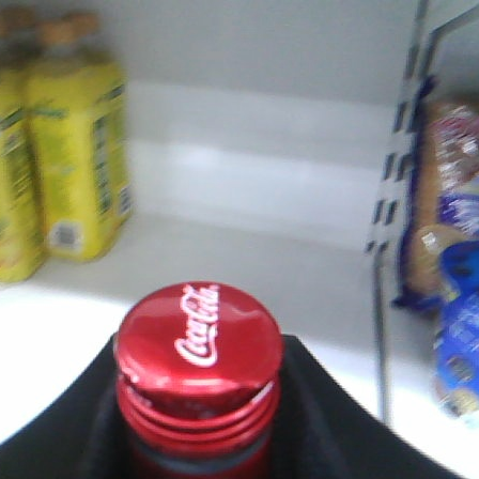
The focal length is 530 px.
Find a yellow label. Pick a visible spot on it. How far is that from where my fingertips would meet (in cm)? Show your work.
Where the fingertips would meet: pixel (206, 371), depth ~ 12.0 cm
Yellow label: pixel (70, 123), depth ~ 44.1 cm
Ahead = object depth - fingertip depth = 44.1 - 12.0 = 32.1 cm
Right of the fingertips ~ -11.3 cm
Down from the fingertips ~ -12.7 cm
Straight-line distance = sqrt(ahead**2 + right**2 + down**2) = sqrt(32.1**2 + (-11.3)**2 + (-12.7)**2) = 36.3 cm
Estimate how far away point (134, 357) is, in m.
0.080
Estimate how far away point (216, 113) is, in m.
0.528
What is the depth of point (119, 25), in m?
0.509
